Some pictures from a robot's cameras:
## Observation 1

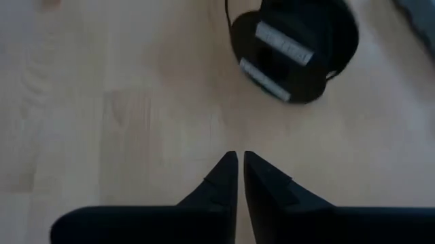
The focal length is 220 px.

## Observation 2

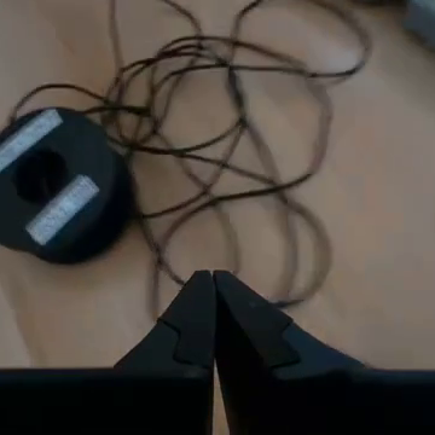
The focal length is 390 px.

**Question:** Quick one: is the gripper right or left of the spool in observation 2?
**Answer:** Right.

